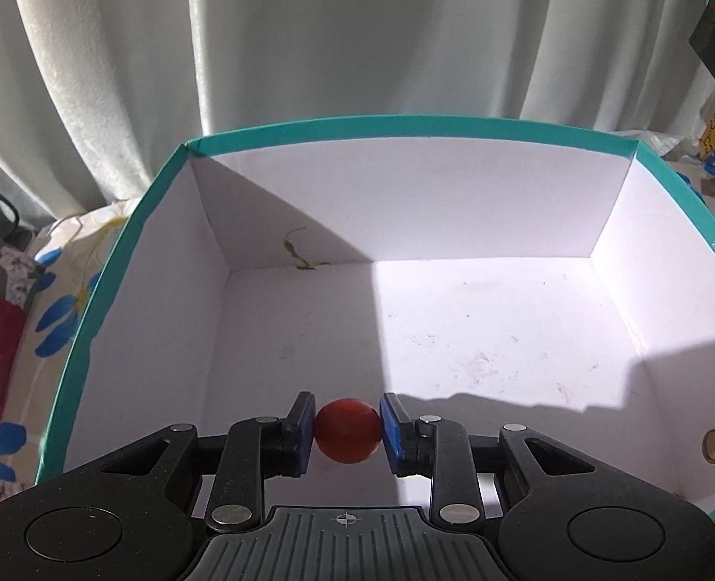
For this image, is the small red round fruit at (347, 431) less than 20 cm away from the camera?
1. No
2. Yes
2
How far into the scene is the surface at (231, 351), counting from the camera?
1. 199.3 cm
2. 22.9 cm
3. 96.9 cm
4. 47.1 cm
2
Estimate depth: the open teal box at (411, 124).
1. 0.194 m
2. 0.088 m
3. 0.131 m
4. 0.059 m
1
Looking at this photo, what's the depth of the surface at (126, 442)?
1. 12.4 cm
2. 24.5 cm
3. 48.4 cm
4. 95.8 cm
1
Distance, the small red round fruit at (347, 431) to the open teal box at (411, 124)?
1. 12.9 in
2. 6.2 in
2
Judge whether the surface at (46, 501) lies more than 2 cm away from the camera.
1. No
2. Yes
2
